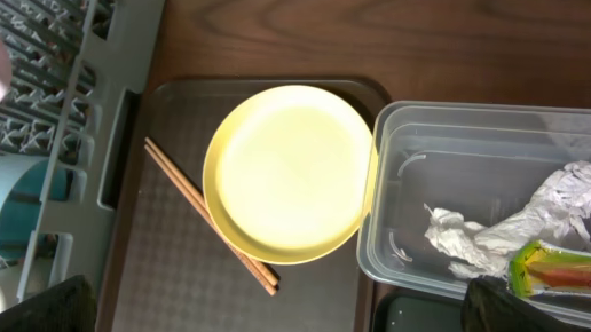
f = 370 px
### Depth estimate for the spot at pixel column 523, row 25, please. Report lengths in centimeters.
Its depth is about 37.2 cm.

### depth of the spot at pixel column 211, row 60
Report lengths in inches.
The depth is 18.1 in.

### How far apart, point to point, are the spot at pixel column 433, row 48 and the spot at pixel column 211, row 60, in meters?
Roughly 0.255 m in a straight line.

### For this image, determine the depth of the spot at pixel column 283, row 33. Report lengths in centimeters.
Roughly 44.0 cm.

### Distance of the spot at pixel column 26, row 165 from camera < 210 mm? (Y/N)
N

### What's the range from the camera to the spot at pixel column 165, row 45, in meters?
Somewhere near 0.484 m.

